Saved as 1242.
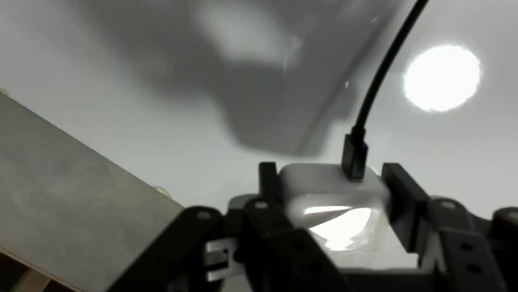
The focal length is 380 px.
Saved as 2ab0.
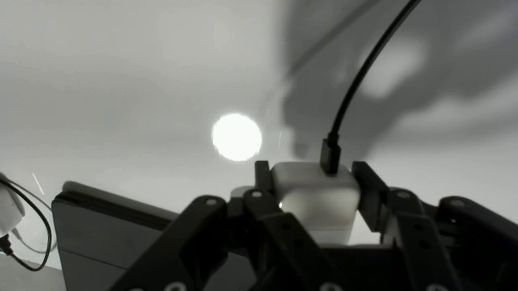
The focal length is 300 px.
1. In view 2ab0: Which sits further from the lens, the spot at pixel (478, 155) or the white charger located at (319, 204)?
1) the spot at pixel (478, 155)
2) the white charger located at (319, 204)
1
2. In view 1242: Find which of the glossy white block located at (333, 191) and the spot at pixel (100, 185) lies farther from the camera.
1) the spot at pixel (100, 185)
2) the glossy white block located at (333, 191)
1
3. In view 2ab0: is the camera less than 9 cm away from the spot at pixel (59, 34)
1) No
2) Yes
1
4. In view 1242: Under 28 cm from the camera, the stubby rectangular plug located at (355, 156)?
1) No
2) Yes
2
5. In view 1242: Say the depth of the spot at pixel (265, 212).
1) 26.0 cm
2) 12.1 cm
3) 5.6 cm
2
